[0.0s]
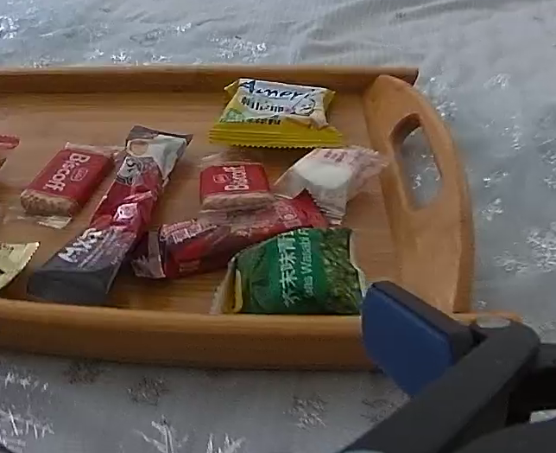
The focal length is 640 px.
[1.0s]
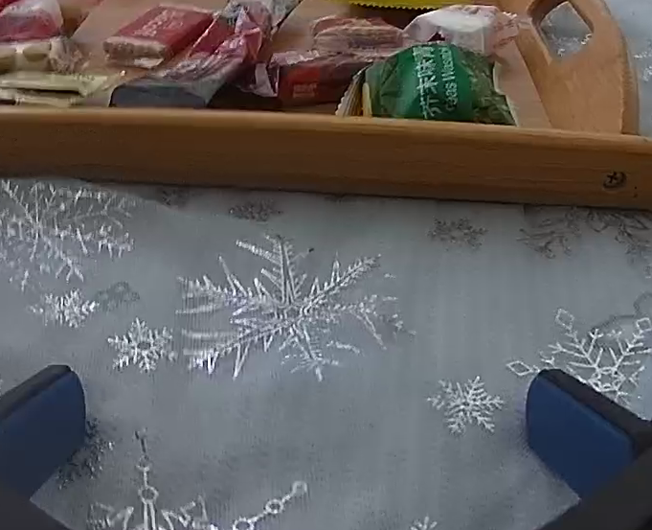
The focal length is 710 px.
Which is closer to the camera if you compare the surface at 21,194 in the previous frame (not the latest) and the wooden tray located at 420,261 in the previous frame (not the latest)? the wooden tray located at 420,261 in the previous frame (not the latest)
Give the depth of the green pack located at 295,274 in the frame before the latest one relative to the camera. 263 millimetres
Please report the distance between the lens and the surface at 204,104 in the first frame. 435 millimetres
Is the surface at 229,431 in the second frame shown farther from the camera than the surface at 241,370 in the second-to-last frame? no
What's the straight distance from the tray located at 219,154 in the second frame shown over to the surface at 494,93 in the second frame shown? 98 millimetres
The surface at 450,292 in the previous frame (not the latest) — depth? 263 millimetres
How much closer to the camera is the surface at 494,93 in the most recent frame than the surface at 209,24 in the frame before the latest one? 326 millimetres
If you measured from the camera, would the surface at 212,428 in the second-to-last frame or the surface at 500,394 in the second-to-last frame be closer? the surface at 500,394 in the second-to-last frame
